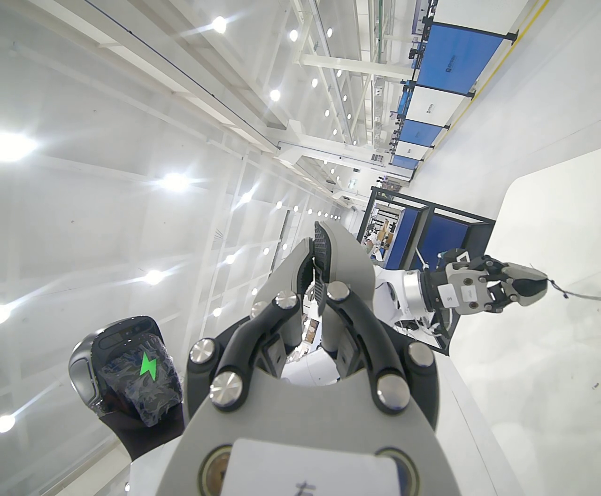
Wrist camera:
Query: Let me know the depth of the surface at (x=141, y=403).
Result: Roughly 40.2 cm
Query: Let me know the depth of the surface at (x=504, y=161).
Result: Roughly 219.3 cm
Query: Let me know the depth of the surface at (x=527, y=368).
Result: Roughly 41.5 cm
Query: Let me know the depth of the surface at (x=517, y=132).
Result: Roughly 211.8 cm
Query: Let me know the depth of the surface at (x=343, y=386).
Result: Roughly 6.1 cm
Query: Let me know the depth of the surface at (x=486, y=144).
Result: Roughly 278.4 cm
